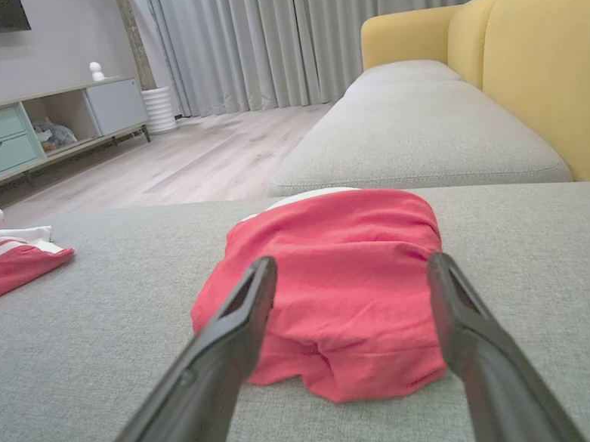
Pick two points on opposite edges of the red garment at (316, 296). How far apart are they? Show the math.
Actual size ≈ 13.3 cm
Endpoints: (312, 197), (321, 395)
Size in pixels = sqrt((321 - 312)^2 + (395 - 197)^2) = 198 px
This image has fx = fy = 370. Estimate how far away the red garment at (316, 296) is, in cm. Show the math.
Distance from the camera = focal length * actual size / size in pixels = 370 * 13.3 / 198 = 24.9 cm
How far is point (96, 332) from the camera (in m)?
0.29
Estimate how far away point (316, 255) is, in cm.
23.8
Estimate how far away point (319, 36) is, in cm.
345.3
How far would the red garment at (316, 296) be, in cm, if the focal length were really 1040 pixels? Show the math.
Distance from the camera = focal length * actual size / size in pixels = 1040 * 13.3 / 198 = 69.9 cm
